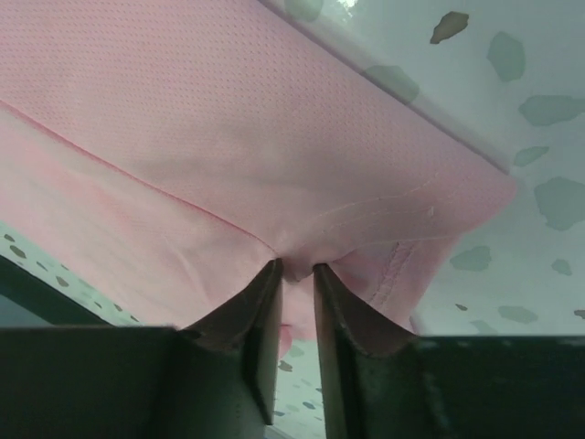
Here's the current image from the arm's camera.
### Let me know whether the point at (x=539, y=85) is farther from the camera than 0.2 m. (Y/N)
N

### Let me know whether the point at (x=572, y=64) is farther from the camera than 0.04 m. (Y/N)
Y

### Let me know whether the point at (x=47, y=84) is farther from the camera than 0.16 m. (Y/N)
N

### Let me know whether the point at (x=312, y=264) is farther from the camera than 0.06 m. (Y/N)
Y

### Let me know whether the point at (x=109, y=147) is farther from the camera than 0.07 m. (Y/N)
Y

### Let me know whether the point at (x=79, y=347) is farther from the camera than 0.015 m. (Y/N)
Y

